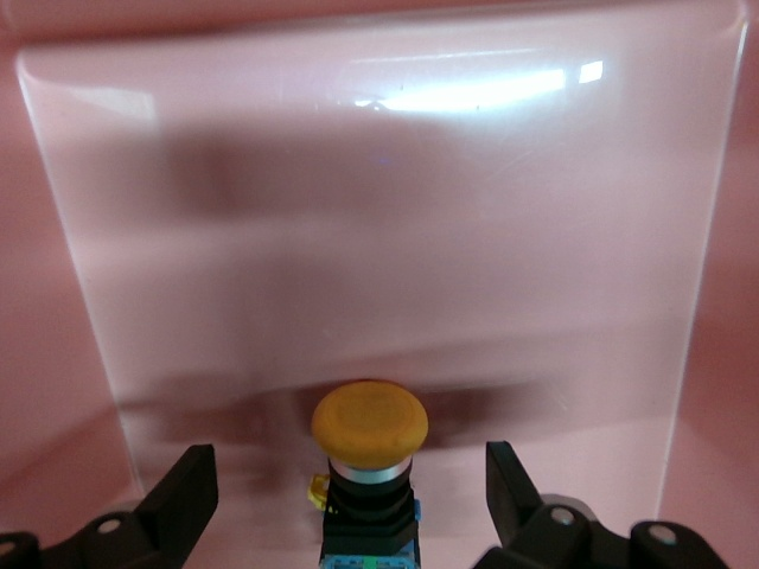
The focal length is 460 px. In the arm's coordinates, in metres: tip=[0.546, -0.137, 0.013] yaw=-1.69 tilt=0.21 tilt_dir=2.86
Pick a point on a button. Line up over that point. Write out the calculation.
Button: at (369, 470)
Spot straight below the gripper: (352, 453)
Error right in the picture ≈ 0.007 m
Error up in the picture ≈ 0.003 m
Picture right, in the arm's axes = (cos(yaw), sin(yaw)) = (cos(-1.69), sin(-1.69)) = (-0.119, -0.993)
Picture up, in the arm's axes = (-sin(yaw), cos(yaw)) = (0.993, -0.119)
Move = error right * picture right + error up * picture up = 0.007 * (-0.119, -0.993) + 0.003 * (0.993, -0.119) = (0.002, -0.007) m
Target = tip + move = (0.546, -0.137) + (0.002, -0.007) = (0.548, -0.144) m
Distance to move = sqrt(0.002^2 + (-0.007)^2) = 0.007 m
Lined up to begin with (within 0.02 m)? 0.007 < 0.02, so yes
